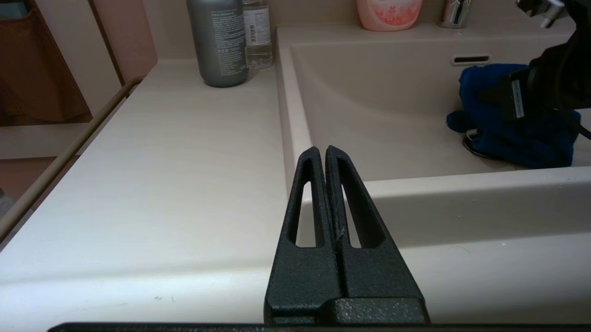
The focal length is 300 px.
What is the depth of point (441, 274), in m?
0.201
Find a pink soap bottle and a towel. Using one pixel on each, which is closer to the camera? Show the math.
Pink soap bottle: at (388, 15), depth ≈ 49.1 cm
Towel: at (532, 141), depth ≈ 37.3 cm
Depths: 37.3 < 49.1
Closer: towel
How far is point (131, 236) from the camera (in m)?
0.238
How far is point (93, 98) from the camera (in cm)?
59.7
